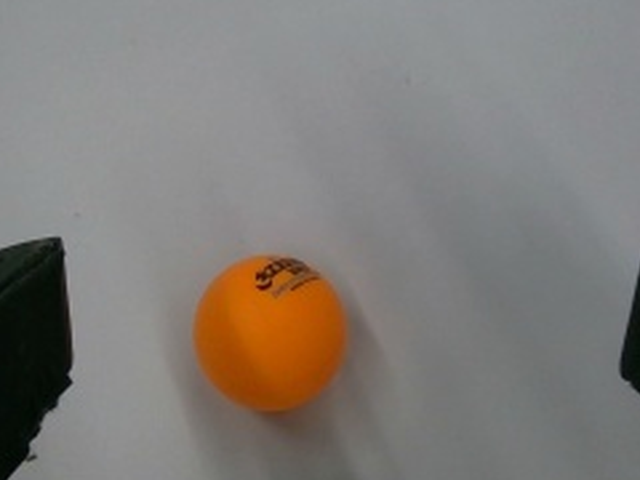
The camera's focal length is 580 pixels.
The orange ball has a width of 4 cm.
